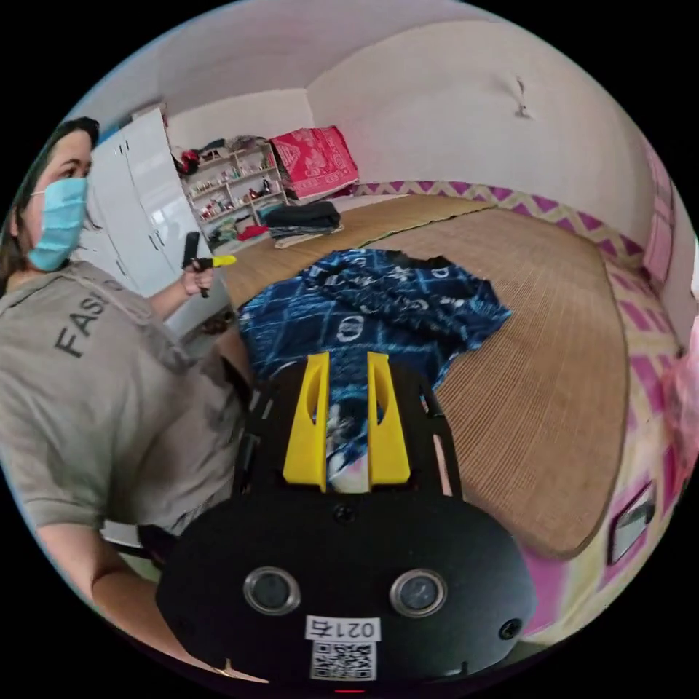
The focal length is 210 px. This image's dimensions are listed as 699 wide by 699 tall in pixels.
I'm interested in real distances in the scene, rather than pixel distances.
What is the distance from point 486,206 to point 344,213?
146.4cm

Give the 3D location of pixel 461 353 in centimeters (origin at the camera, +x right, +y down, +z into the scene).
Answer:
(24.4, -0.7, 42.6)

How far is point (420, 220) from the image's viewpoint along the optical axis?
4.061 feet

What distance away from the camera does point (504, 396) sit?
13.18 inches

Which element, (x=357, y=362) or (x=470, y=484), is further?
(x=357, y=362)

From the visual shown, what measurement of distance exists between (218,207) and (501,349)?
12.659 feet

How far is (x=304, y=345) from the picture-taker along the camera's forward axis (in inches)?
19.99

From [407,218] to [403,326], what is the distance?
52.09 inches

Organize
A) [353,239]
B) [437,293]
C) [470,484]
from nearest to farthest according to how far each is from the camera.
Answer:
[470,484] → [437,293] → [353,239]

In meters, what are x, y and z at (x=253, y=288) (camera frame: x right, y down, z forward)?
(-0.458, -0.314, 0.864)

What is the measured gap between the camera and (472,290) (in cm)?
52.6

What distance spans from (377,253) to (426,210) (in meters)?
1.186

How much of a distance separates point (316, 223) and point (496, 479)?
147.6 centimetres

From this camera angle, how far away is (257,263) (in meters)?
1.124

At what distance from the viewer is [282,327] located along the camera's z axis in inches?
22.83

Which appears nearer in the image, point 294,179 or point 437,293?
point 437,293

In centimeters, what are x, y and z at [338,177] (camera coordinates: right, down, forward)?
(-22.0, -287.6, 258.3)

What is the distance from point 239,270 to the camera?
1110 millimetres

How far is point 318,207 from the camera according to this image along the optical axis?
3.790 ft

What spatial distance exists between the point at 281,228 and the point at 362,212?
91.7 centimetres

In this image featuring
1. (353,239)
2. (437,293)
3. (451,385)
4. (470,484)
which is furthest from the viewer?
(353,239)

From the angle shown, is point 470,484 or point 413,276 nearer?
point 470,484

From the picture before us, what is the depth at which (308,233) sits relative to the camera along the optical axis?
1226 mm
